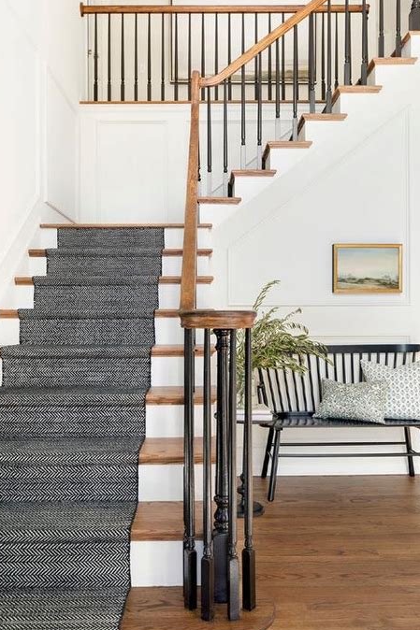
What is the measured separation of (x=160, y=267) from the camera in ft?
13.5

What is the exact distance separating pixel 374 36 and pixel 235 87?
4.95 ft

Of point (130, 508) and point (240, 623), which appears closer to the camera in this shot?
point (240, 623)

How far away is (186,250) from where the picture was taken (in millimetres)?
2659

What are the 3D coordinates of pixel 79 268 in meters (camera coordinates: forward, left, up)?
(4.15, 0.80, 0.28)

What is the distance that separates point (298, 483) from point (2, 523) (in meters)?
2.52

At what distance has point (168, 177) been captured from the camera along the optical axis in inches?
226

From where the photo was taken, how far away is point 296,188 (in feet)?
15.7

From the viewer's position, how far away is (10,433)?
2.78 meters

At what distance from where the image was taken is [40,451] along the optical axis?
2568mm

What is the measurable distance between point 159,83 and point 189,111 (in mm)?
1674

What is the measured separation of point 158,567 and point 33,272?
236 cm

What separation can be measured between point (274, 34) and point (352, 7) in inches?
58.3

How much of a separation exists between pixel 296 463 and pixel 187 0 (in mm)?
5104

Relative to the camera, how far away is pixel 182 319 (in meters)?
2.08

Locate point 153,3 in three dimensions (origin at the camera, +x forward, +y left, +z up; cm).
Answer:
(714, 59, 329)

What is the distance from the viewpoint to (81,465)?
8.24 ft

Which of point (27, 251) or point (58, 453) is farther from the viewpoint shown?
point (27, 251)

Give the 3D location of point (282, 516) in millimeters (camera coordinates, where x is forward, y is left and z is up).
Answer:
(3689, -394, -1102)

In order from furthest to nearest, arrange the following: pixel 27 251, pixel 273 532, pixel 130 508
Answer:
pixel 27 251
pixel 273 532
pixel 130 508

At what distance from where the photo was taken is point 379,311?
4.87 meters

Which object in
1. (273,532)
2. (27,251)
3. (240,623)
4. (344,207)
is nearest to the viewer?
(240,623)
